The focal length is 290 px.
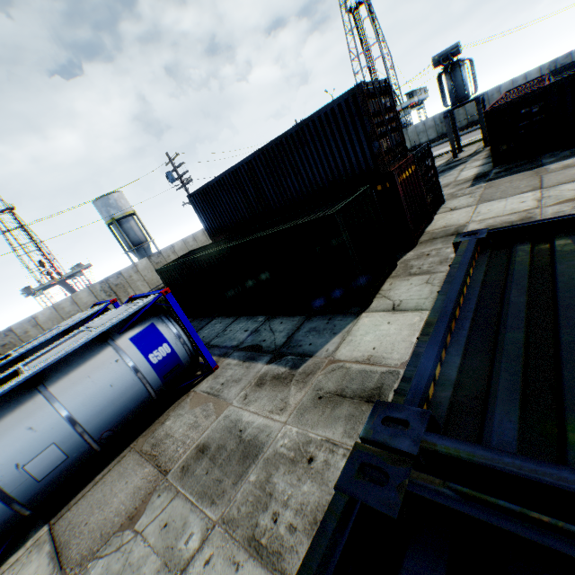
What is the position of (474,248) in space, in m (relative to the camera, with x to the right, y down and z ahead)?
(1.77, -0.37, 2.71)

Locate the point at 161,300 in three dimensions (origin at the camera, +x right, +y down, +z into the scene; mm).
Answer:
(-10133, 1046, 23078)

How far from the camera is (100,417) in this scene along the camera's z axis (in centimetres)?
695

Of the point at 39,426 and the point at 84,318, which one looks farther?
the point at 84,318

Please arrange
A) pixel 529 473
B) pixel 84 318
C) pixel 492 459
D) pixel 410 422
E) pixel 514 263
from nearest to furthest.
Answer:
1. pixel 529 473
2. pixel 492 459
3. pixel 410 422
4. pixel 514 263
5. pixel 84 318

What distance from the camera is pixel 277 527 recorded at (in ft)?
13.8

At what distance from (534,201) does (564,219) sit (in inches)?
403

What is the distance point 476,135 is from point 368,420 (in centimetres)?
4012

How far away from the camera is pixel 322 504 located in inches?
166

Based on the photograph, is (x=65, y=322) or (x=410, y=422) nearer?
(x=410, y=422)

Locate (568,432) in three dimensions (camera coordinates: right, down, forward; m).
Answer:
(1.16, 0.60, 1.19)

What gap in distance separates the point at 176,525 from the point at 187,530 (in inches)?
12.1

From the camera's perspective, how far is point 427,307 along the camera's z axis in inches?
289

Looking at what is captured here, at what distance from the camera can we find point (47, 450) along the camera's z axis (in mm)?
6211

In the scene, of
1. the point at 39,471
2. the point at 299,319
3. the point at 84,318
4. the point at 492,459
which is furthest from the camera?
the point at 84,318

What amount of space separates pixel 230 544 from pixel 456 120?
48625mm

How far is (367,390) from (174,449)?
465 cm

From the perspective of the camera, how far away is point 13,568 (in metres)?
5.64

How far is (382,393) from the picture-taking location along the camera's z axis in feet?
18.1

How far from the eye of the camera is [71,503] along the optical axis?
659 centimetres

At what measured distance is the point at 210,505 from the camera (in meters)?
5.00

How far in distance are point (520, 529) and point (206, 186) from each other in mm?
17705
